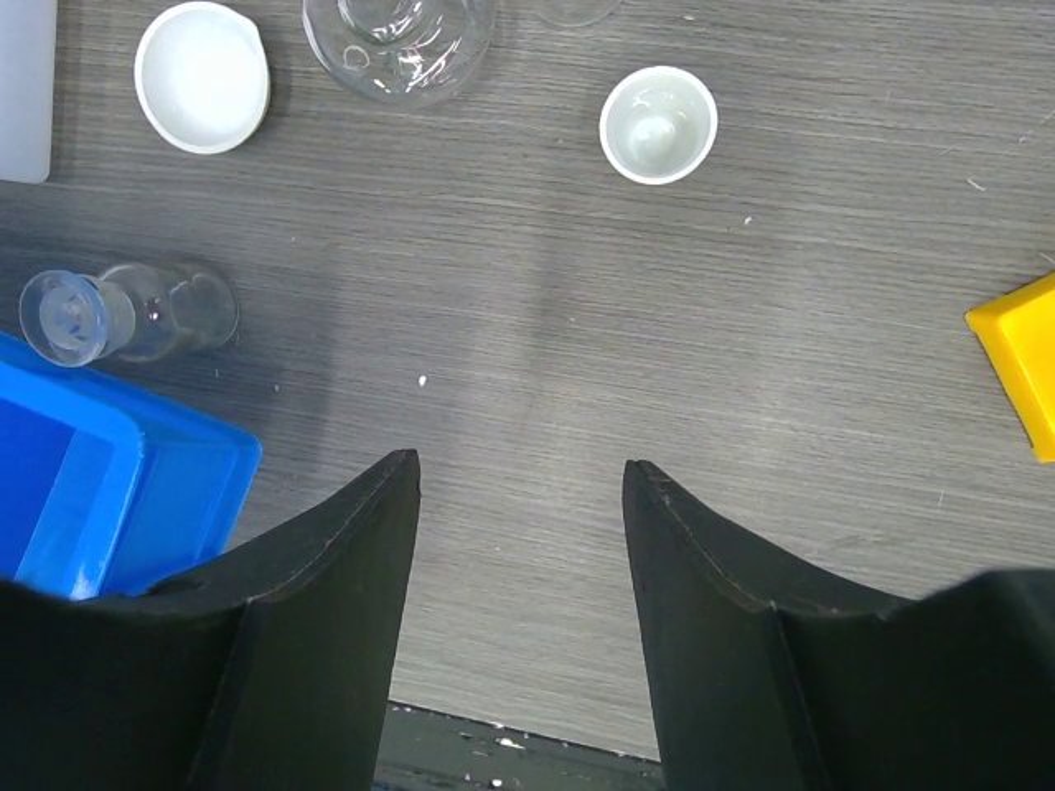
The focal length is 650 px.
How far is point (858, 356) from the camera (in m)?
0.297
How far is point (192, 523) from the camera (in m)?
0.239
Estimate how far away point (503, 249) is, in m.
0.310
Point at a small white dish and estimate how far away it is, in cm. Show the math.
Position in the image: (203, 81)
Edge pixels: (135, 78), (269, 78)
Size in pixels = 269 - 135 = 134 px
Actual size ≈ 6.4 cm
Distance from the camera = focal length · actual size / size in pixels = 650 · 6.4 / 134 = 31.0 cm
